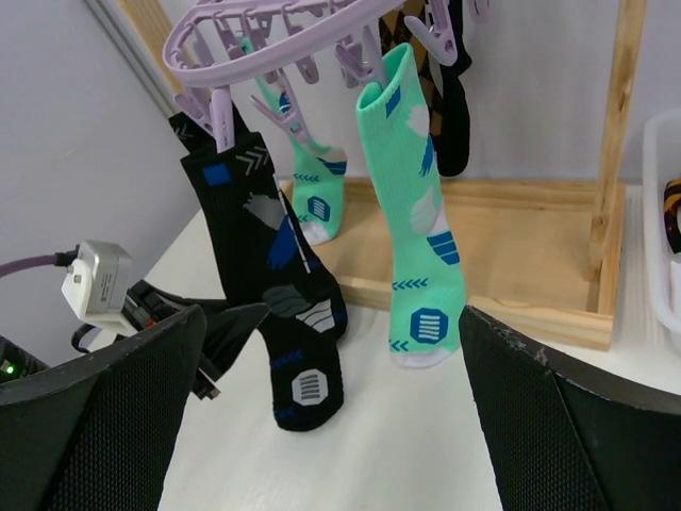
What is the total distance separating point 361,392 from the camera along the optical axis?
0.537m

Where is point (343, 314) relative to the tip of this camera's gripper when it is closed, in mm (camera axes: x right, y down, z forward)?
(8, 58, 438)

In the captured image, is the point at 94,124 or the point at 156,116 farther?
the point at 156,116

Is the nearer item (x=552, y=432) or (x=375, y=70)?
(x=552, y=432)

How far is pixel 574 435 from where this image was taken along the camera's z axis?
0.080 metres

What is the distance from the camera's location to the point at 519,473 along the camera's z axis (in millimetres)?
103

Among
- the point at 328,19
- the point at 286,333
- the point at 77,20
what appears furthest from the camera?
the point at 77,20

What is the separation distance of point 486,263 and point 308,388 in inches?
12.19

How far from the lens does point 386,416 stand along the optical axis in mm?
504

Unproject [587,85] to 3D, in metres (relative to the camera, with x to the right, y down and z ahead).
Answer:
(0.340, -0.238, 0.566)

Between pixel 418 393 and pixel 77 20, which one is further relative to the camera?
pixel 77 20

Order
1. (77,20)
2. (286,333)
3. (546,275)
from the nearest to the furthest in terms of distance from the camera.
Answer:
1. (286,333)
2. (546,275)
3. (77,20)

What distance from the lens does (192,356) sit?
0.452 ft

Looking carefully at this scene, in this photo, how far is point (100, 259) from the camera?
267 millimetres

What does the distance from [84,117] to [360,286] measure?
65.3 cm

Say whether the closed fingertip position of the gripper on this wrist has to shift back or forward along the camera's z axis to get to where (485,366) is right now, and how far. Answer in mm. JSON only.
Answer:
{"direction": "back", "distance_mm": 23}

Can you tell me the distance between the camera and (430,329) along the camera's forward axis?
1.628ft

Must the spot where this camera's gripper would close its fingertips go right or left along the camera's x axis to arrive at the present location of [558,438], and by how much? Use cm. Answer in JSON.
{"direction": "right", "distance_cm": 4.9}

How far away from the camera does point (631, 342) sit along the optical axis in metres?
0.465

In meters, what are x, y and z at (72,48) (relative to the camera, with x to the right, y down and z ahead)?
(-0.504, -0.396, 0.775)

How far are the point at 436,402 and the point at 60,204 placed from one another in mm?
765

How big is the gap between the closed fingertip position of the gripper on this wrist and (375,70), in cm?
23.4

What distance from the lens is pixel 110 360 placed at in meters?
0.093

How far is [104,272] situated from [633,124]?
2.209 feet

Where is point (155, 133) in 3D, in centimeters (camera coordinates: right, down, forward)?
(-41.8, -28.4, 93.9)

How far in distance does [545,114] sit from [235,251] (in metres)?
0.518

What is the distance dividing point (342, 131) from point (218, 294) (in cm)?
38.9
